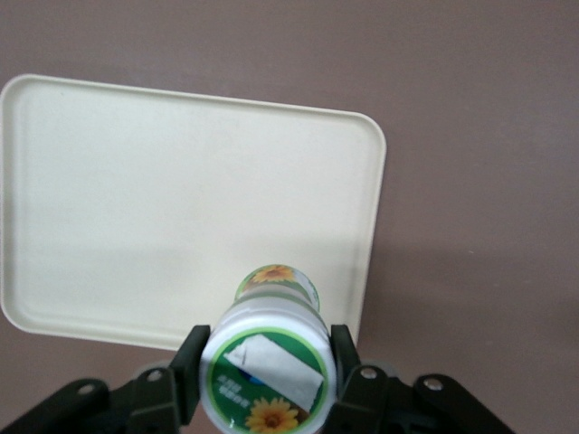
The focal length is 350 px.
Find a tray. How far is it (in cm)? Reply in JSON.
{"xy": [146, 196], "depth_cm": 36.3}
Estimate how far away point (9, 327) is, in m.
0.388
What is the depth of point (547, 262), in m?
0.365
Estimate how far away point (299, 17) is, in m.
0.337
